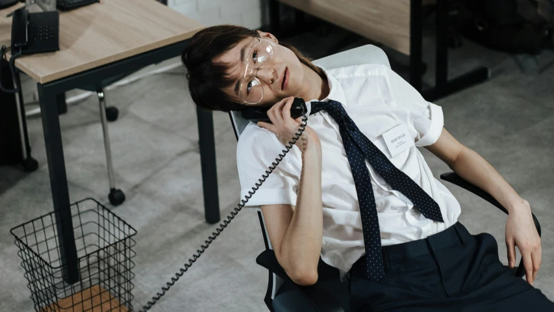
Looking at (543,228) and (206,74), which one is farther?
(543,228)

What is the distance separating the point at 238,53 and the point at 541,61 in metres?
2.77

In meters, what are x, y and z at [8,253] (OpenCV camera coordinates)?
(-1.02, 0.37, 2.69)

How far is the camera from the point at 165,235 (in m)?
2.77

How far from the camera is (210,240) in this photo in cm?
169

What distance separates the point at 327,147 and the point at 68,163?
1930 millimetres

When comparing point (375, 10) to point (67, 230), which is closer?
point (67, 230)

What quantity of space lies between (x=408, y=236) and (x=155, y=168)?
176 centimetres

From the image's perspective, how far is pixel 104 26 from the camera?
2.44 metres

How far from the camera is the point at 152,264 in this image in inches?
103

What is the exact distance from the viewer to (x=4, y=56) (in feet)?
7.47

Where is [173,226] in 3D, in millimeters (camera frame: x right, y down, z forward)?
(-410, 280, 2820)

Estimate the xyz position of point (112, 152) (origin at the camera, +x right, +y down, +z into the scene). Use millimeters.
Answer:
(-760, -17, 3285)

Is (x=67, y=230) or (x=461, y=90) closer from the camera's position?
(x=67, y=230)

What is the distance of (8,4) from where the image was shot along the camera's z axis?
2617 mm

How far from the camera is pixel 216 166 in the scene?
9.84ft

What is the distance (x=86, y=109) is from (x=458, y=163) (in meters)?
2.36

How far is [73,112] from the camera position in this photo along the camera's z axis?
11.9ft

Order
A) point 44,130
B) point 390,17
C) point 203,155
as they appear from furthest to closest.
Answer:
1. point 390,17
2. point 203,155
3. point 44,130

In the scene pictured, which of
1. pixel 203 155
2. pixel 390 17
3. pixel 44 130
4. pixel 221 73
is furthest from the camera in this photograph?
pixel 390 17

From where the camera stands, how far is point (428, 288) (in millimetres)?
1577

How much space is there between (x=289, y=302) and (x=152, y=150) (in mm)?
1883

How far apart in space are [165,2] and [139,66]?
2.88ft
